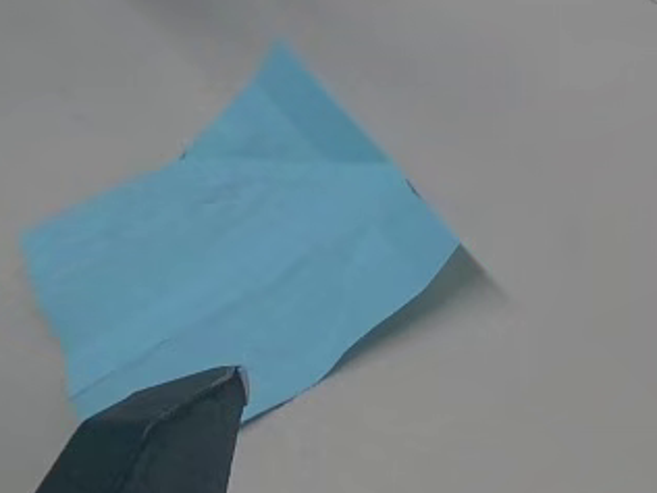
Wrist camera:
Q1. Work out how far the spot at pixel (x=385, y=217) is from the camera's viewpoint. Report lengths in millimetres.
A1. 264 mm

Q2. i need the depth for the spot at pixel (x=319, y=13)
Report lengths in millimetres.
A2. 355 mm

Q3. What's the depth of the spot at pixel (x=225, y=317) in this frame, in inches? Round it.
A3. 10 in

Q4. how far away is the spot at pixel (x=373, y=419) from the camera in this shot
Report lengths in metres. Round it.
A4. 0.23 m

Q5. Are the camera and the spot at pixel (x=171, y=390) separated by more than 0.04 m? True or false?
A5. True

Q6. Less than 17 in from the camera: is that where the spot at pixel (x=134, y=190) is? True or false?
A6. True

